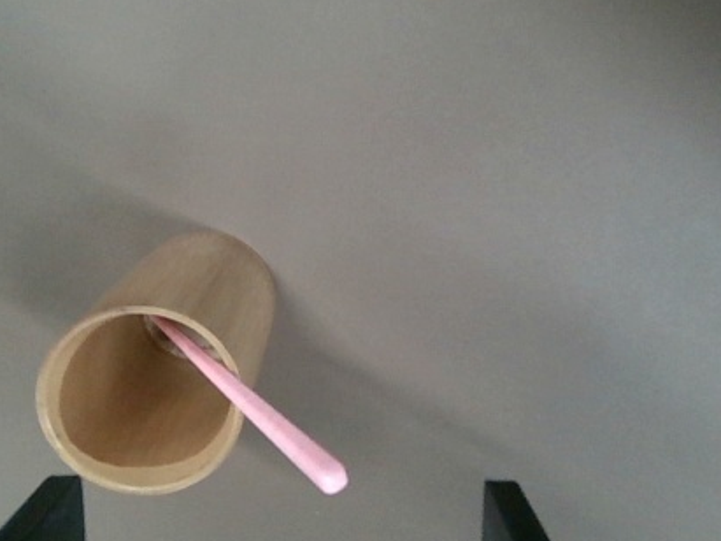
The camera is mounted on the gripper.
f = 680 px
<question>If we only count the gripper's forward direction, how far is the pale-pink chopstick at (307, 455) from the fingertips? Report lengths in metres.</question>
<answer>0.022 metres</answer>
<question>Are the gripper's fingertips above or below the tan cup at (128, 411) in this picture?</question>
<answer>Below</answer>
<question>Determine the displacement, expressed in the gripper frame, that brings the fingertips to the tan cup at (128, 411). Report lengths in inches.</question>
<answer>3.2 inches left, 1.3 inches down and 5.7 inches forward</answer>
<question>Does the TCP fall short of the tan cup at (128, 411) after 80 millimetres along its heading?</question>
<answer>Yes</answer>
